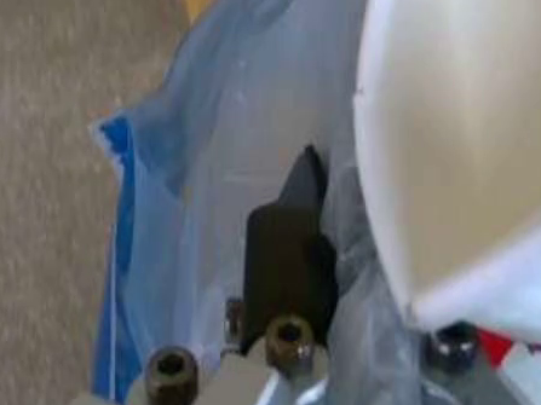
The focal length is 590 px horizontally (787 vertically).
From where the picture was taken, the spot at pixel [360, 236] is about twelve centimetres away.
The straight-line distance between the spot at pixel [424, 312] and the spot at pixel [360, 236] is two centimetres.
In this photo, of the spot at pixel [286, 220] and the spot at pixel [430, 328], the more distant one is the spot at pixel [286, 220].
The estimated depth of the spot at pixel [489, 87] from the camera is twelve centimetres.
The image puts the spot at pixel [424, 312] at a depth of ten centimetres.
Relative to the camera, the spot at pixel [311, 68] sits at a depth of fourteen centimetres.
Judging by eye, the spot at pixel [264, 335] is eleven centimetres from the camera.
